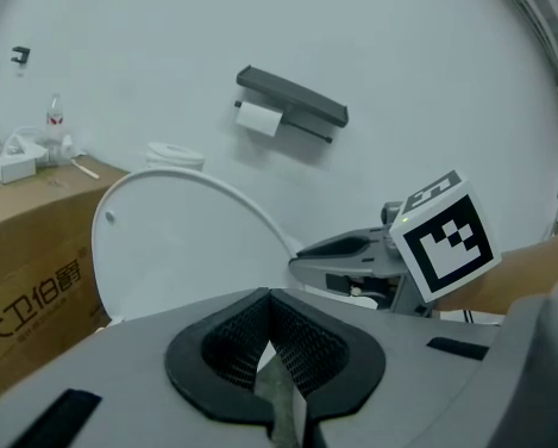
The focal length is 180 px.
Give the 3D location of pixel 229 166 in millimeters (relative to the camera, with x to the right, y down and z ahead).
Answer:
(-146, -168, 494)

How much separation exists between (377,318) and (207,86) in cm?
58.6

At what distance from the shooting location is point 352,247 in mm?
213

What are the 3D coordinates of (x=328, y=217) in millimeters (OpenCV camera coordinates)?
(157, -19, 559)

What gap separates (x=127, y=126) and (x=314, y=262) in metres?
0.676

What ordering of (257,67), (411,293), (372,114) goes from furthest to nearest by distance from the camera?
(372,114)
(257,67)
(411,293)

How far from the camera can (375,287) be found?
15.3cm

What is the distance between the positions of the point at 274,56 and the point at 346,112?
0.824ft

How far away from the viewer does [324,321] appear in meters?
0.075

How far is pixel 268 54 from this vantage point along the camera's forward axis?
1.183 feet

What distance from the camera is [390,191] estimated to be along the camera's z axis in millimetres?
532

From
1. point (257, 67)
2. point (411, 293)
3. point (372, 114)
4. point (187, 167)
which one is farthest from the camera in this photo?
point (372, 114)

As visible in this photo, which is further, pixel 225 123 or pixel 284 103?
pixel 225 123

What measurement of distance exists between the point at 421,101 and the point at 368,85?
0.666 ft

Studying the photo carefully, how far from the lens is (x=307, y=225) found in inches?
22.32

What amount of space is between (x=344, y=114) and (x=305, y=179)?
0.206 meters

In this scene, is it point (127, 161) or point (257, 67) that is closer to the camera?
point (257, 67)

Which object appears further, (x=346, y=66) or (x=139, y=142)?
(x=139, y=142)

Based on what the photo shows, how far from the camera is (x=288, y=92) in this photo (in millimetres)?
351

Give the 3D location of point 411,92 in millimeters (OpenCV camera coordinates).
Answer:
(420, -389, 403)

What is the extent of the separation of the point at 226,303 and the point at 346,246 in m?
0.169

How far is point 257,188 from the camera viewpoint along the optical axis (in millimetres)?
522

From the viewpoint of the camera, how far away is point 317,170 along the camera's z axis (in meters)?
0.505
